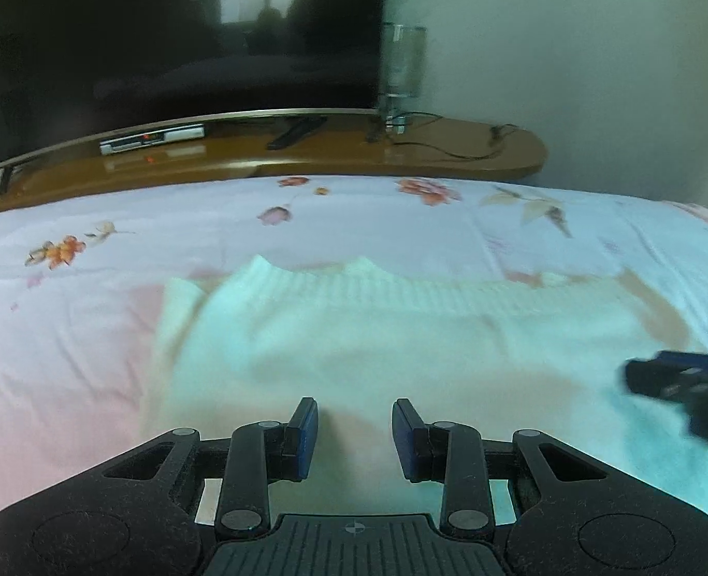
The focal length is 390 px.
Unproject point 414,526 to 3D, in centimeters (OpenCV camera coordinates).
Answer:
(1.0, 4.1, 5.7)

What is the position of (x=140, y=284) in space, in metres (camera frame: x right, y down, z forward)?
(-0.172, -0.005, 0.279)

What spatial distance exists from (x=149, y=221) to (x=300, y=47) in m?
0.585

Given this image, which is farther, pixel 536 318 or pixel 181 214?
pixel 181 214

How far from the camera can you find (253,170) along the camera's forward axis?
721 mm

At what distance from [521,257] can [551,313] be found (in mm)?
87

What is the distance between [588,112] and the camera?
1.044 metres

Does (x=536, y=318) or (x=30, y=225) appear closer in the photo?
(x=536, y=318)

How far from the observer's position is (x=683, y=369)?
0.126m

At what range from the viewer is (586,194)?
493 millimetres

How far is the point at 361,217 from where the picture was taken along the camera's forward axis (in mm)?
373

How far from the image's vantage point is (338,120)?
94.7 centimetres

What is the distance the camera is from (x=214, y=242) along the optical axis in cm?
32.9

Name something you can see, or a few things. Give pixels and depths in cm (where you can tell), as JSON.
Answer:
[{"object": "large dark TV", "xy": [147, 50], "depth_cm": 66.5}, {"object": "pink floral bed sheet", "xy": [45, 319], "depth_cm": 23.8}, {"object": "white knit sweater", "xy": [381, 334], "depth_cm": 23.7}, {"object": "glass lamp", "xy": [401, 65]}, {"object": "low wooden TV stand", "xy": [407, 153], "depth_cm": 78.3}]

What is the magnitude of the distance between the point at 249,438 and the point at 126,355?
0.179 metres

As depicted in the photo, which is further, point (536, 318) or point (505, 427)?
point (536, 318)

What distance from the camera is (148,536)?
4.8 centimetres

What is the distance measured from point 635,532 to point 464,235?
0.335 meters
